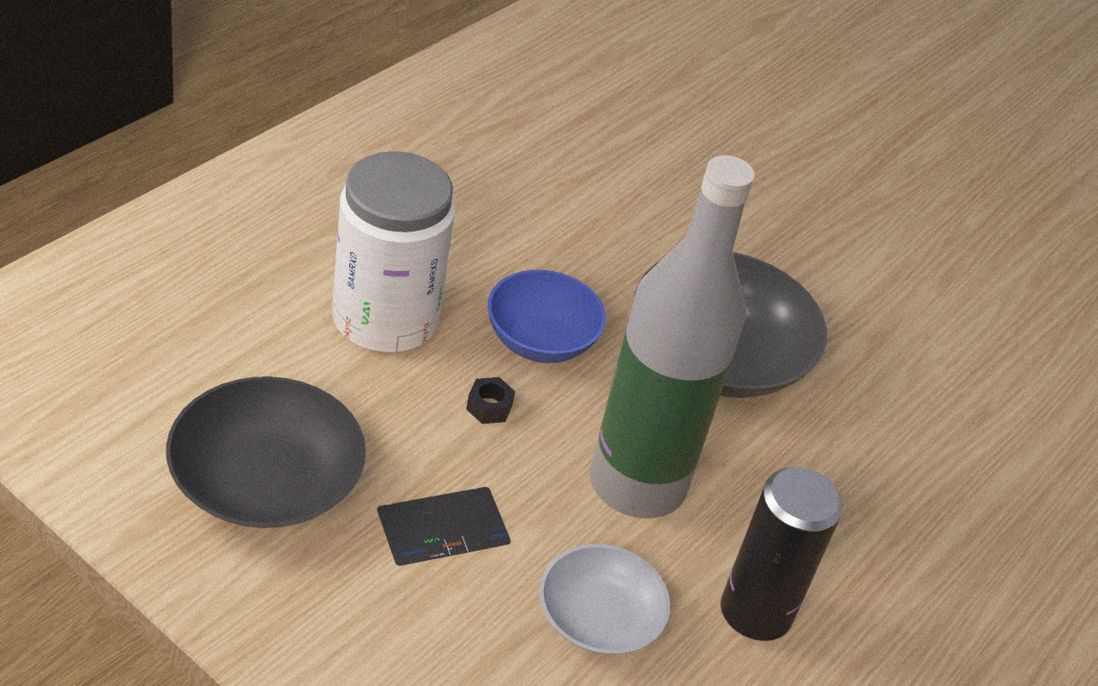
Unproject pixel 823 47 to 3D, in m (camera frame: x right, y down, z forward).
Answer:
(0.288, -0.310, 1.647)

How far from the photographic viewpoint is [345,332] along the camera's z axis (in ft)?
4.054

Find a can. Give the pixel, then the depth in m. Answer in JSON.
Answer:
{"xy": [781, 552], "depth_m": 1.027}

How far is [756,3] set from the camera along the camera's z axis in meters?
1.688

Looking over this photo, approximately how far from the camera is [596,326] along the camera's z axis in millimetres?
1263

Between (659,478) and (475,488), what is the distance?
5.38 inches

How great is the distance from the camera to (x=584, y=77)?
154.4 centimetres

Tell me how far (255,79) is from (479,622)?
200.6cm

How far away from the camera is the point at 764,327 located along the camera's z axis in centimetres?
131.4

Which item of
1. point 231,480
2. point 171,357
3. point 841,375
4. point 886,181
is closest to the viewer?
point 231,480

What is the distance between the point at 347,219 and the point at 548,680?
1.205 ft

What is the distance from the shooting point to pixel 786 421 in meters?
1.254

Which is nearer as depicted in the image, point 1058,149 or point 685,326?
point 685,326

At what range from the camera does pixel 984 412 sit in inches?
51.01

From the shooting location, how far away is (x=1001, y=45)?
1.702 meters

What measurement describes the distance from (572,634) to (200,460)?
29.4 cm

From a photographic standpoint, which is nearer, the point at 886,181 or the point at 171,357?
the point at 171,357

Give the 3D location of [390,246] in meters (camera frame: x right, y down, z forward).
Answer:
(-0.116, -0.071, 1.155)
